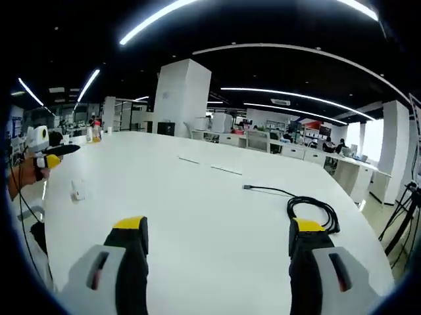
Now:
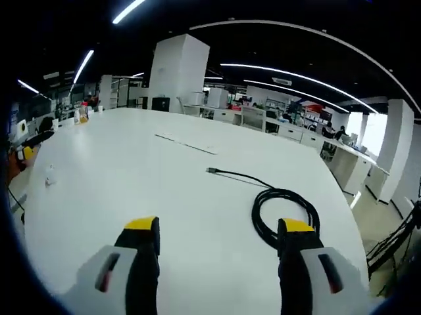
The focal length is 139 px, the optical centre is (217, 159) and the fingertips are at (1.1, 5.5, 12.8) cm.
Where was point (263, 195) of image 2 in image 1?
[291, 202]
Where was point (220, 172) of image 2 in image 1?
[254, 188]
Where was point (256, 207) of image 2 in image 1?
[291, 214]
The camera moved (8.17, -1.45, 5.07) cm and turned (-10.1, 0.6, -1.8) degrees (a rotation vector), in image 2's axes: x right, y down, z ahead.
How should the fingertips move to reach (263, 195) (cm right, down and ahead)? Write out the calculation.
Same point in image 1: (291, 202)
Lens distortion: too large to triangulate
Depth ≈ 25.5 cm
Right of the camera ≈ 8.9 cm
Down from the camera ≈ 7.0 cm
Offset = (right, down, depth) - fingertips = (8.9, 7.0, 25.5) - (1.1, 5.5, 12.8) = (7.8, 1.5, 12.7) cm
Between the fingers? no
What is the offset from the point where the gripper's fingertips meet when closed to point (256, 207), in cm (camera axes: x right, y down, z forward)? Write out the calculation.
Same point in image 1: (291, 214)
Lens distortion: too large to triangulate
Depth ≈ 22.4 cm
Right of the camera ≈ 6.8 cm
Down from the camera ≈ 8.3 cm
Offset = (right, down, depth) - fingertips = (6.8, 8.3, 22.4) - (1.1, 5.5, 12.8) = (5.7, 2.8, 9.6) cm
Between the fingers? no
